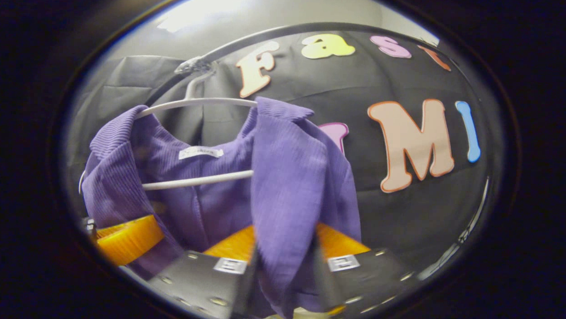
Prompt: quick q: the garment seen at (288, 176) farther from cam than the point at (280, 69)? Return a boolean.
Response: False

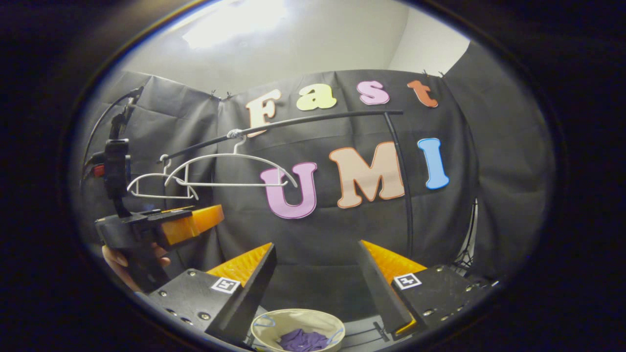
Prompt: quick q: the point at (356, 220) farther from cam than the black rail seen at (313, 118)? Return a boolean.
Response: True

